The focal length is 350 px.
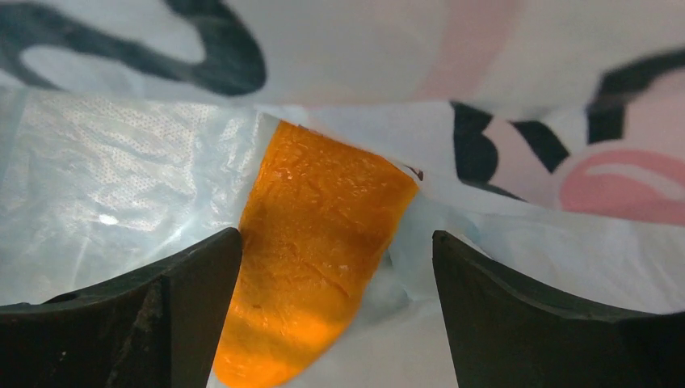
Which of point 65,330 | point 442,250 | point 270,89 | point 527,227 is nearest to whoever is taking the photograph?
point 65,330

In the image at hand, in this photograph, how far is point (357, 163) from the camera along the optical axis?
0.14 m

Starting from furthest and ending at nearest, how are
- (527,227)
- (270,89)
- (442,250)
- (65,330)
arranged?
(527,227) > (270,89) > (442,250) > (65,330)

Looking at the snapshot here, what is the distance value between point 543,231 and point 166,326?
197mm

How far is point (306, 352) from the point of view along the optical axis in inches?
6.15

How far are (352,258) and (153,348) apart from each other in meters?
0.08

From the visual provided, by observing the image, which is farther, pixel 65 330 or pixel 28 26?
pixel 28 26

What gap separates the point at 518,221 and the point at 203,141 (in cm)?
17.2

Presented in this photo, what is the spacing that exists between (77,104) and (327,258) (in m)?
0.13

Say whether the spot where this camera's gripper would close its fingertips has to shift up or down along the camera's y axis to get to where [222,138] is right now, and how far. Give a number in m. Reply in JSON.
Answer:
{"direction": "up", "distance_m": 0.043}

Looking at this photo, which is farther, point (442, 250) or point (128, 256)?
point (128, 256)

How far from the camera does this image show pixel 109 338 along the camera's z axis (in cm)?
6.8

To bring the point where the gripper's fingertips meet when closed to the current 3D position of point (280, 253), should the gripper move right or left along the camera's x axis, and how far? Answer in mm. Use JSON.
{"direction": "left", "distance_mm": 23}

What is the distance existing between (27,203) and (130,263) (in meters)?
0.05

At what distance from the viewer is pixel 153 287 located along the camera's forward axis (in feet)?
0.27

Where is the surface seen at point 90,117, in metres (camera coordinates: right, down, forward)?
(-0.113, -0.033, 0.152)

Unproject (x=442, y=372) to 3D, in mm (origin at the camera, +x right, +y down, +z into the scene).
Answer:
(61, 118, 228)

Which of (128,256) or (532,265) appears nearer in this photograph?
(128,256)

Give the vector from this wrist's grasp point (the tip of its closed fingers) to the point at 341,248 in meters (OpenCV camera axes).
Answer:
(0.003, 0.005, -0.002)

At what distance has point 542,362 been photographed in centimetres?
6.4

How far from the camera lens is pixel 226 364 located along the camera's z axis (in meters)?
0.16

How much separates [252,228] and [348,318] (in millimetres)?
58

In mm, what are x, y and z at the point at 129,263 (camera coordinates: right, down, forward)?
(-111, 36, 176)

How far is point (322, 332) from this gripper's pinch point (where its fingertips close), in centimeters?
4.3

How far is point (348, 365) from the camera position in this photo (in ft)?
0.71

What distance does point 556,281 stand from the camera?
216 millimetres

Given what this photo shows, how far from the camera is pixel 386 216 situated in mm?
149
